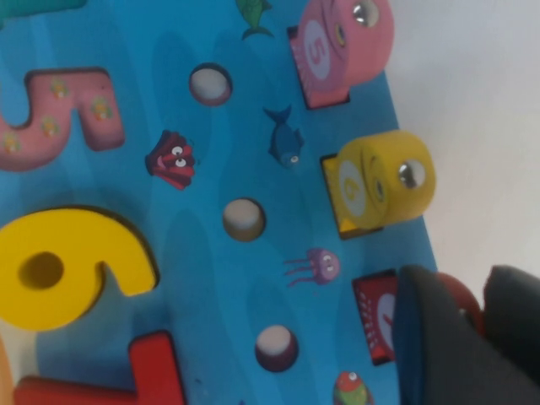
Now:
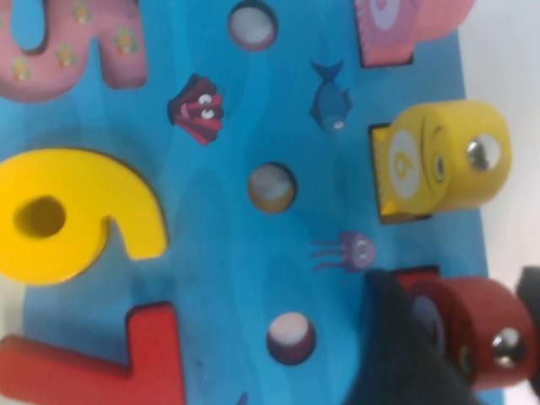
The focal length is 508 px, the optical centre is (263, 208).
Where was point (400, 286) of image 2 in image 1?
on the gripper
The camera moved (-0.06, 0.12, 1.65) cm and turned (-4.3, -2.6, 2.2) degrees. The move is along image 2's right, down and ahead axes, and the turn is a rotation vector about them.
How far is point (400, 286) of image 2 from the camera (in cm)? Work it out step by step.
Same point in image 1: it moves with the camera, so can't triangulate
Estimated depth: about 10.3 cm
